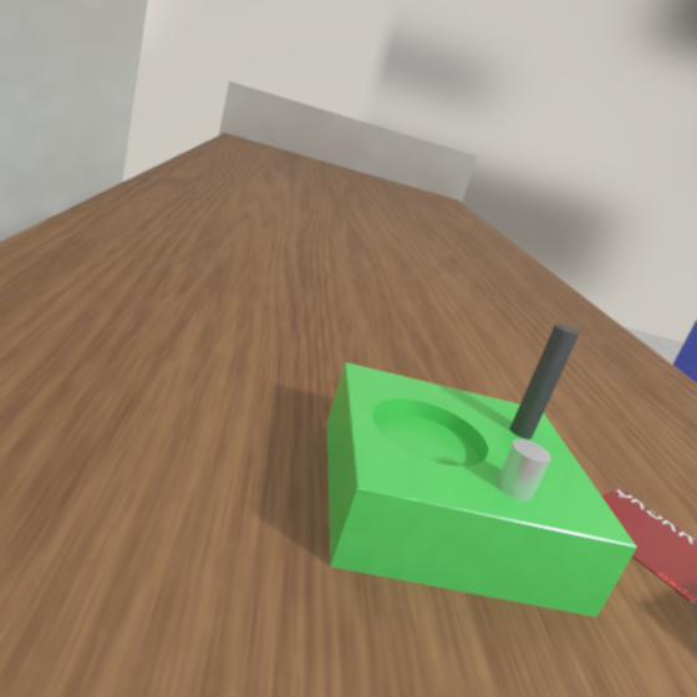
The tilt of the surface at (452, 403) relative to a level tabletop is 0 degrees.
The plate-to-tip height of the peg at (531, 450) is 1.8 centimeters.
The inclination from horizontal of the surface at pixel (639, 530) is 0 degrees.
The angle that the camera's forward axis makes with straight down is 69 degrees.
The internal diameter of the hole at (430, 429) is 5.3 centimeters.
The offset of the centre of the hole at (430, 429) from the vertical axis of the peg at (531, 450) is 4.4 centimeters.
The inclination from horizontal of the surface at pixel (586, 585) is 90 degrees.
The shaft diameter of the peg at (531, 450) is 1.5 centimeters.
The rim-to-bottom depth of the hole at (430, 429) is 0.8 centimeters.
